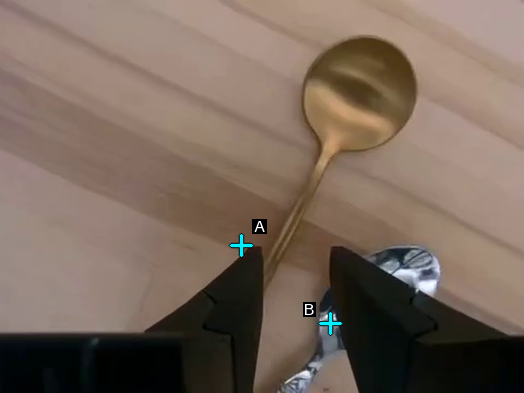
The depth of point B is 5 inches.
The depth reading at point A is 5 inches.
